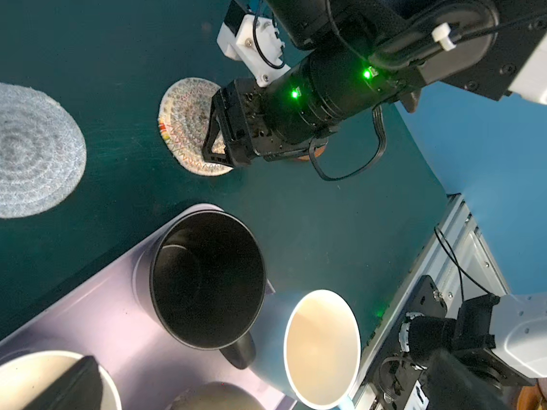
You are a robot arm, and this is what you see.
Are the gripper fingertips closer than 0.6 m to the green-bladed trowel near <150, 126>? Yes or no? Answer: I'd need a view that shows the green-bladed trowel, and this one doesn't.
